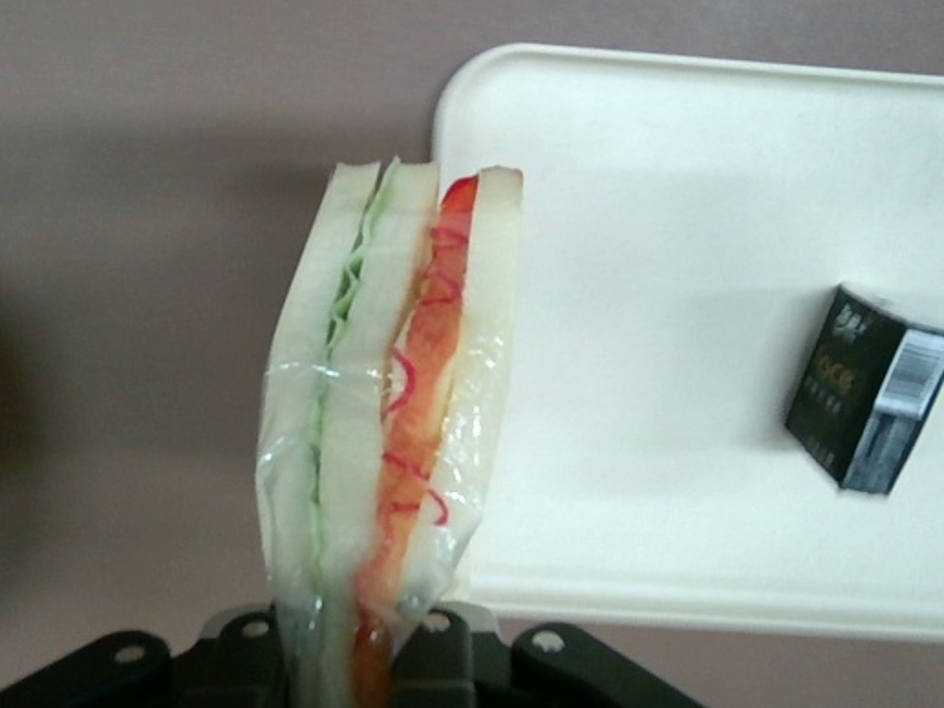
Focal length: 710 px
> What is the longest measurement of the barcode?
About 33 mm
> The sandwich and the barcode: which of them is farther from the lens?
The barcode
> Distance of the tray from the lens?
About 298 mm
